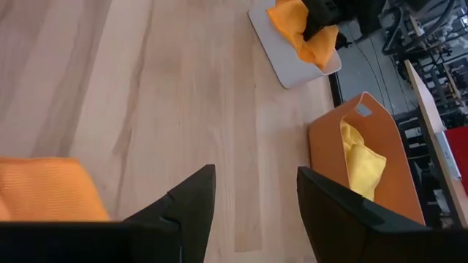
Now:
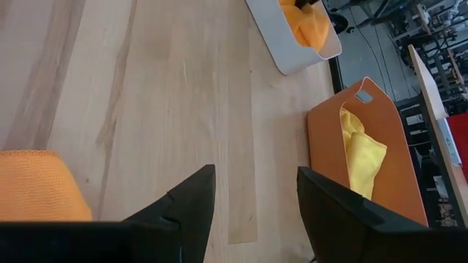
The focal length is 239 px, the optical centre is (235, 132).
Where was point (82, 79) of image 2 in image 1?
[102, 92]
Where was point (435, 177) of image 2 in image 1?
[435, 191]
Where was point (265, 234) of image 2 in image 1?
[270, 242]
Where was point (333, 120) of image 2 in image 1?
[334, 131]
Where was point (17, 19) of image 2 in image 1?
[47, 38]
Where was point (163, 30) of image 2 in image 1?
[175, 46]
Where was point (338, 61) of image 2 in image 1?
[338, 76]
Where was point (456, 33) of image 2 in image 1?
[451, 48]
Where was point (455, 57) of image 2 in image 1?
[451, 72]
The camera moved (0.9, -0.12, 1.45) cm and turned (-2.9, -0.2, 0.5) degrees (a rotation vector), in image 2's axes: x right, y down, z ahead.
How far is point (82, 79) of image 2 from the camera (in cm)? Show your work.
In image 1: (102, 92)
Lens distortion: small
Corrected for the turn = (102, 92) rotated by (2.9, 0.2, -0.5) degrees = (101, 81)
Shift in x = 101 - 82 = 19 px
Pixels from centre = 101 - 235 = -134 px
Depth = (focal length * move right - pixels from centre * move ahead) / shift = (239 * 0.9 - (-134) * 1.45) / 19 = (215.1 - (-194.3)) / 19 = 409.4 / 19 = 21.5 cm
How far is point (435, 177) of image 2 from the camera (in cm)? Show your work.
In image 1: (435, 191)
Lens distortion: small
Corrected for the turn = (435, 191) rotated by (2.9, 0.2, -0.5) degrees = (435, 177)
Shift in x = 435 - 435 = 0 px, too small to triangulate
Estimated depth ≈ 197.7 cm
